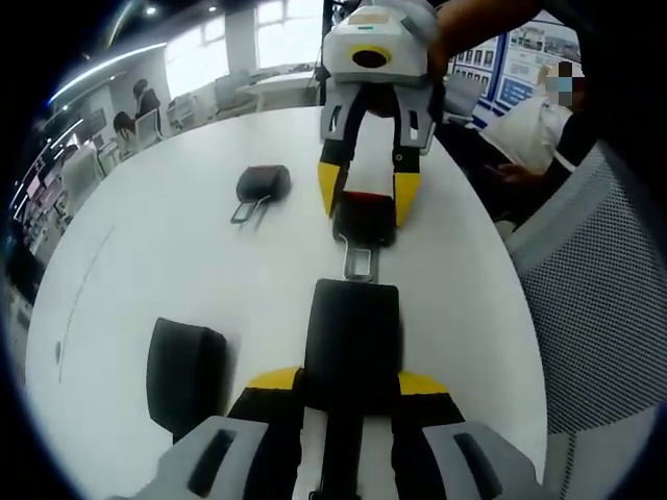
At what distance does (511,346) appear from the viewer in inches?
4.98

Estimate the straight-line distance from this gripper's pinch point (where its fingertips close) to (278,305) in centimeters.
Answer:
6.6

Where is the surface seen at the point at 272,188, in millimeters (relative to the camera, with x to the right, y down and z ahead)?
(-72, -80, 202)

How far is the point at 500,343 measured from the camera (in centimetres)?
12.9

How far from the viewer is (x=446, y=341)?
133mm

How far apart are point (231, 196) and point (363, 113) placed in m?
0.170

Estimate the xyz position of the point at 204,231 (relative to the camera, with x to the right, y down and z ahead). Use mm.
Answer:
(-142, -36, 190)

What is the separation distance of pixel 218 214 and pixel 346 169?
0.142 metres

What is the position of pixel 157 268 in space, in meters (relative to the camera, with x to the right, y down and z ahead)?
(-0.187, 0.001, 0.163)

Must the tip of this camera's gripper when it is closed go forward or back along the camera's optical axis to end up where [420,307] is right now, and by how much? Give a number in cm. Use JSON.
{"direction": "forward", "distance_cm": 3.2}

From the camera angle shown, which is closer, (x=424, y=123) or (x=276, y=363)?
(x=276, y=363)

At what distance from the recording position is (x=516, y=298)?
0.150 m

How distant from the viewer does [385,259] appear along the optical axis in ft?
0.564

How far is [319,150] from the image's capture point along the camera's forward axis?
285 mm

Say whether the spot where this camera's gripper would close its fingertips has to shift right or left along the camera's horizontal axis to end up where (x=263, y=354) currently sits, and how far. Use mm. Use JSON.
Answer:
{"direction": "left", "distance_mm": 55}

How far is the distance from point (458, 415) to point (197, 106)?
4.047 m

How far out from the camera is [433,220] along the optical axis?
0.660ft

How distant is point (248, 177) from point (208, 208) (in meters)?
0.061

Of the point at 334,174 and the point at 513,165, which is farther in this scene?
the point at 513,165

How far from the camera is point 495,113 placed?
1.154 meters

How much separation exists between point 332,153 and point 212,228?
0.139 meters

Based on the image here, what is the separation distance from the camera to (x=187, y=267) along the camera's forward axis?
16.4 cm

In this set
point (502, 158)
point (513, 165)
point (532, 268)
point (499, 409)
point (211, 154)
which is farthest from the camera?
point (502, 158)

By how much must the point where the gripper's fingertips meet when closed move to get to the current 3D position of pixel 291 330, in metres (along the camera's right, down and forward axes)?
(-0.038, -0.017, 0.022)

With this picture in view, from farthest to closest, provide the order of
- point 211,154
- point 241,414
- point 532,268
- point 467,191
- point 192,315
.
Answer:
1. point 211,154
2. point 467,191
3. point 532,268
4. point 192,315
5. point 241,414

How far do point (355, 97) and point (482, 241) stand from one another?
0.180 m

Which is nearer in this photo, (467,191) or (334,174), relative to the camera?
(334,174)
